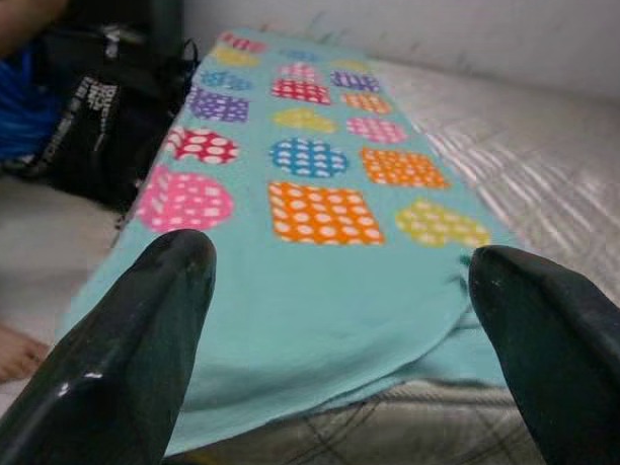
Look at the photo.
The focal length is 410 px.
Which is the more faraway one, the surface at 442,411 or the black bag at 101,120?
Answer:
Farther: the black bag at 101,120
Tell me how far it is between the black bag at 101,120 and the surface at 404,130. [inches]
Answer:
My estimate is 28.7 in.
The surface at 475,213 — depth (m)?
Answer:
Close to 0.584 m.
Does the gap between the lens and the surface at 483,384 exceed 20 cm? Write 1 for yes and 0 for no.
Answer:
1
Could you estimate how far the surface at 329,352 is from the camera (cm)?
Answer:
About 31.3 cm from the camera.
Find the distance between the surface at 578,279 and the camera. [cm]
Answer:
It's 7.3 cm away.
